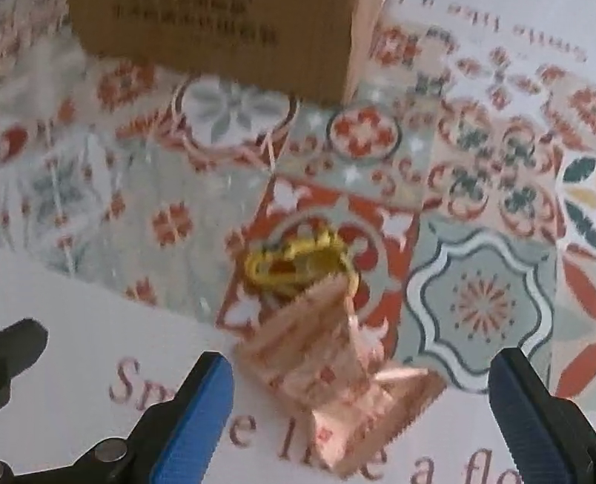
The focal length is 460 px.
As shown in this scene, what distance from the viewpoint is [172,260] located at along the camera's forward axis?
0.254 metres

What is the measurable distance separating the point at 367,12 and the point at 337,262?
15.1 centimetres

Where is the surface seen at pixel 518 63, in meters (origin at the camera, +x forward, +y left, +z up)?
(0.337, -0.185, 0.155)

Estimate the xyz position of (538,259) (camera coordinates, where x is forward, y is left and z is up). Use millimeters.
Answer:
(253, -147, -11)

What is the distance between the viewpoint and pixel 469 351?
0.750 ft

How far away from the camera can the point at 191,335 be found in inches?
9.25

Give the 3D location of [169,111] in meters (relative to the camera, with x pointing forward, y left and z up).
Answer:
(0.305, 0.092, 0.091)

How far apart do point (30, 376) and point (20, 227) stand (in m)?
0.100

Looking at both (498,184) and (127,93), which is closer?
(498,184)

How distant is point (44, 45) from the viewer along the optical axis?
0.351 metres

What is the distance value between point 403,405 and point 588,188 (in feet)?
0.694

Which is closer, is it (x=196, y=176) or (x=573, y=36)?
(x=196, y=176)

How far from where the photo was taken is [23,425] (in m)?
0.209

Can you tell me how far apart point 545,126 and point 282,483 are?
0.997 feet

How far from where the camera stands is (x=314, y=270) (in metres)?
0.237

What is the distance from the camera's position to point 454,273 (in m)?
0.250

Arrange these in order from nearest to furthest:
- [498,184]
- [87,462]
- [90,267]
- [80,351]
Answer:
[87,462], [80,351], [90,267], [498,184]

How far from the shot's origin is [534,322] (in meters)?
0.235

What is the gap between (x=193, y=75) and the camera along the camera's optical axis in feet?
1.050

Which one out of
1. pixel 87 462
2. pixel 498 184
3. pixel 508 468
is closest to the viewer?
pixel 87 462

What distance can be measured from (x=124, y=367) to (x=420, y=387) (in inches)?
5.98

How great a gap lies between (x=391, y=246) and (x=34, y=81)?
12.74 inches
